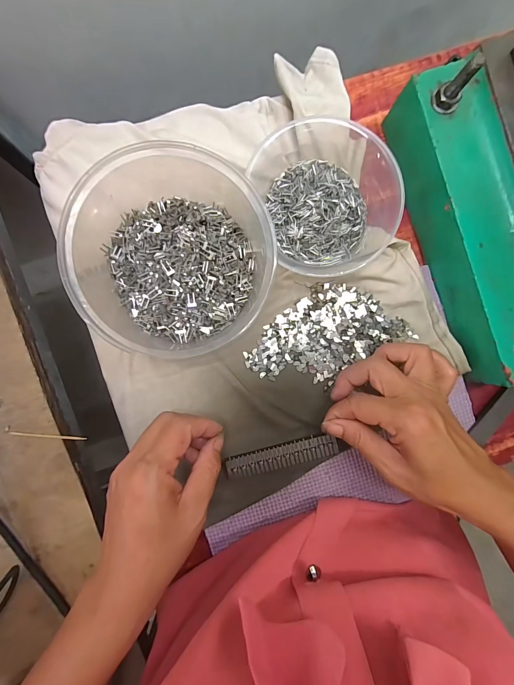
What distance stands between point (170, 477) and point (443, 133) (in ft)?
1.05

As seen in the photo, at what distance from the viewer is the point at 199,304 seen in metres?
0.22

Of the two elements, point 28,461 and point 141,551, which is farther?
point 28,461

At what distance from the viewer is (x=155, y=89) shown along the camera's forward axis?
390 millimetres

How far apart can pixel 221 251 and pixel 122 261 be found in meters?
0.07

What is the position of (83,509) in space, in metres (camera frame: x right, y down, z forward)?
(-0.136, 0.130, 0.240)

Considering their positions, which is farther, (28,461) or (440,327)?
(440,327)

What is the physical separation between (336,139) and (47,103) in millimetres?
308

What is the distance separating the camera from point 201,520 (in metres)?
0.20

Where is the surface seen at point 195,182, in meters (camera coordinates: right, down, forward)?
(-0.049, -0.128, 0.246)

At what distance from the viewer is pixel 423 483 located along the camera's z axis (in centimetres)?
20.8

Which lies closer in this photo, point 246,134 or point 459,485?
point 459,485

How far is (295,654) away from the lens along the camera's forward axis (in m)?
0.15

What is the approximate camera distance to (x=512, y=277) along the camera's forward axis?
9.41 inches

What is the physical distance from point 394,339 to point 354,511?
6.04 inches

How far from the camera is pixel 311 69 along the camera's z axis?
11.61 inches

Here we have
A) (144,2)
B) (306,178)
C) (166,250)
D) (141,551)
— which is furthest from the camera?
(144,2)

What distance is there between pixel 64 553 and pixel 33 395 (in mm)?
126

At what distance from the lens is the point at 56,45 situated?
0.30 metres

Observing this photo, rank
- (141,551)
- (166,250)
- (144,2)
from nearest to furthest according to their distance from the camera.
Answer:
1. (141,551)
2. (166,250)
3. (144,2)

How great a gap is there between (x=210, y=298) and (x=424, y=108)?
0.721ft

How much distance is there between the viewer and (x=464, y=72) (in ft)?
0.69

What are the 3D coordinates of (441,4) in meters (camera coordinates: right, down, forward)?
(0.240, -0.440, 0.399)
